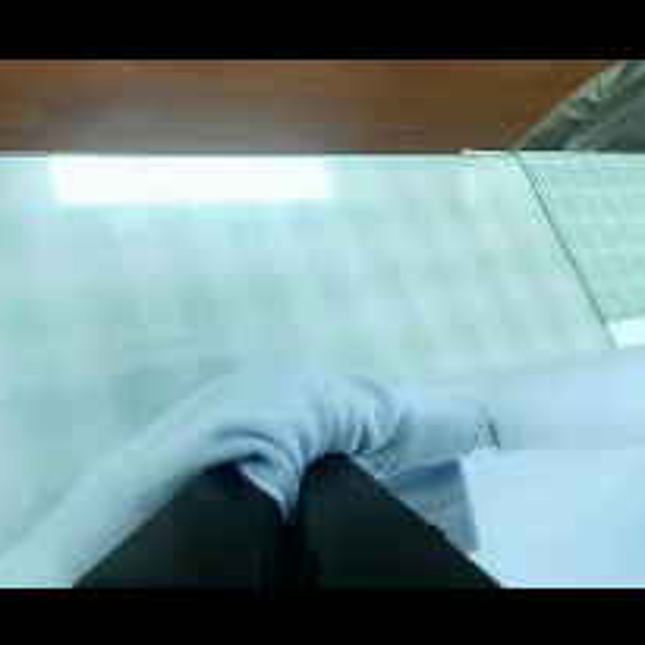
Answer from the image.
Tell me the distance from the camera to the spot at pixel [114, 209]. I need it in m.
It's about 0.696 metres away.
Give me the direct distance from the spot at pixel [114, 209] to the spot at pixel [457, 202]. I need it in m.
Looks like 0.442 metres.
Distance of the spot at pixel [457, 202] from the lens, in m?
0.948 metres, roughly.
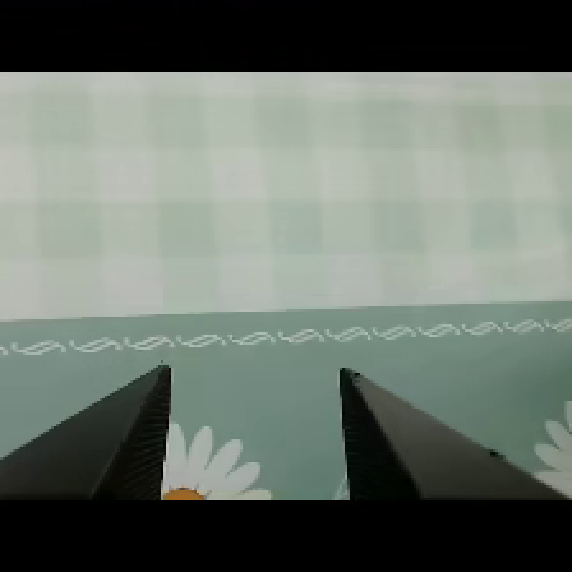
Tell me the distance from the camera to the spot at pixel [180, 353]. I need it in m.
It's about 0.408 metres away.
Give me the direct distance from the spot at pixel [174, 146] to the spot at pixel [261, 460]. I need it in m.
Looks like 0.224 metres.
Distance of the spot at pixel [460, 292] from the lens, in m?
0.455 metres, roughly.
